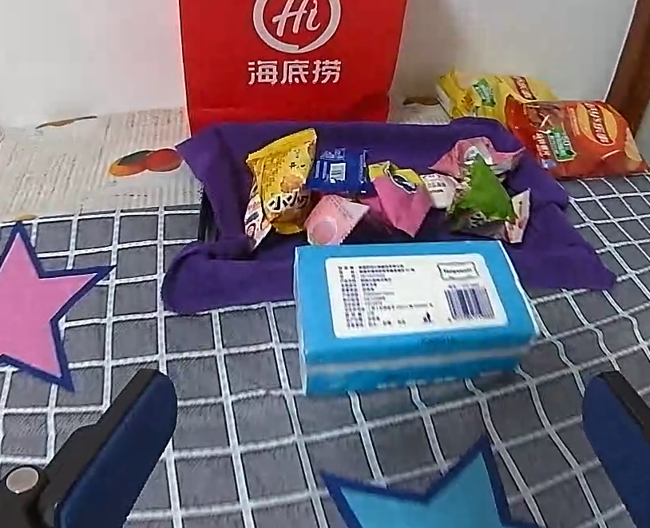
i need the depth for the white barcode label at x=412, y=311 Looks like 30.7 cm.
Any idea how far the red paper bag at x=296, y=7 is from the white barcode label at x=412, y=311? I'd say 30.5 cm.
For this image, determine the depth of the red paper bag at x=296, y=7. Close to 41.9 cm.
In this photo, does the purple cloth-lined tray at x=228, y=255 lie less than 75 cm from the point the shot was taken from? yes
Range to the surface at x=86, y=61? That's 51.8 cm.
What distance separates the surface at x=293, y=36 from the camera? Around 44.2 cm.
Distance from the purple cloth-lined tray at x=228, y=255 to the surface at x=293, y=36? That's roughly 23.0 cm.
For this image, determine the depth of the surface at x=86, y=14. Estimated at 47.6 cm.
